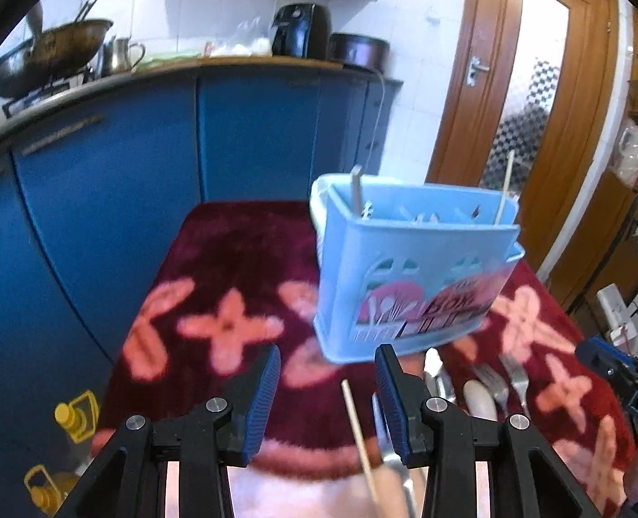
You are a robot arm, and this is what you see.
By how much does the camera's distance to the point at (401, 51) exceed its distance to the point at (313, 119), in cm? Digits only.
33.2
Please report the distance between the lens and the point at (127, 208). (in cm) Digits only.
44.2
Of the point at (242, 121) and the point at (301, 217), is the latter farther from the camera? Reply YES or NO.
NO.
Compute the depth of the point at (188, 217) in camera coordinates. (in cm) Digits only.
41.1
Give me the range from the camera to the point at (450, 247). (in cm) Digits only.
17.4
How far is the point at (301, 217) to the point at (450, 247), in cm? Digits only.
28.1
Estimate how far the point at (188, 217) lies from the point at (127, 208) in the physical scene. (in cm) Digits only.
16.4
